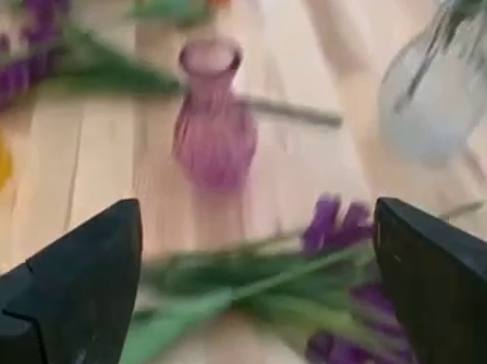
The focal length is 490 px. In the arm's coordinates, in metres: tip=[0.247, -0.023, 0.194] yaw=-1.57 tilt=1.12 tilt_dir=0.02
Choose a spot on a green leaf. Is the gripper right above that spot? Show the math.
Green leaf: pixel (155, 333)
Spot straight below the gripper: below the picture
Error right in the picture ≈ -0.052 m
Error up in the picture ≈ 0.053 m
Picture right, in the arm's axes = (cos(yaw), sin(yaw)) = (cos(-1.57), sin(-1.57)) = (0.001, -1.000)
Picture up, in the arm's axes = (-sin(yaw), cos(yaw)) = (1.000, 0.001)
Move = error right × picture right + error up × picture up = -0.052 × (0.001, -1.000) + 0.053 × (1.000, 0.001) = (0.053, 0.052) m
Goal = tip + move = (0.247, -0.023) + (0.053, 0.052) = (0.300, 0.029) m
Distance to move = √(0.053² + 0.052²) = 0.074 m
Lined up (within 0.02 m)? 0.074 ≥ 0.02, so no
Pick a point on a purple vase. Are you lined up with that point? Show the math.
Purple vase: pixel (215, 130)
Spot straight below the gripper: below the picture
Error right in the picture ≈ -0.016 m
Error up in the picture ≈ 0.171 m
Picture right, in the arm's axes = (cos(yaw), sin(yaw)) = (cos(-1.57), sin(-1.57)) = (0.001, -1.000)
Picture up, in the arm's axes = (-sin(yaw), cos(yaw)) = (1.000, 0.001)
Move = error right × picture right + error up × picture up = -0.016 × (0.001, -1.000) + 0.171 × (1.000, 0.001) = (0.171, 0.016) m
Goal = tip + move = (0.247, -0.023) + (0.171, 0.016) = (0.418, -0.007) m
Distance to move = √(0.171² + 0.016²) = 0.172 m
Lined up (within 0.02 m)? 0.172 ≥ 0.02, so no
